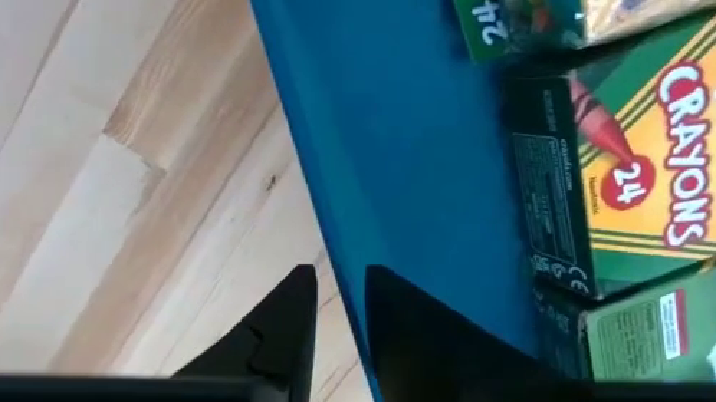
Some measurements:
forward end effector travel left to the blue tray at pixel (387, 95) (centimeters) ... 5.7
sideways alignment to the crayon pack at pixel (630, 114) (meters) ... right: 0.082
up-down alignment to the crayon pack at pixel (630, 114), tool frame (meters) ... up: 0.034
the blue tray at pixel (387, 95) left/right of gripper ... right
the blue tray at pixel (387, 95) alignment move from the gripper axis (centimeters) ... right: 1.9 / up: 3.5
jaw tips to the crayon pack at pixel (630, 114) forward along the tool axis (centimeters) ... 3.3
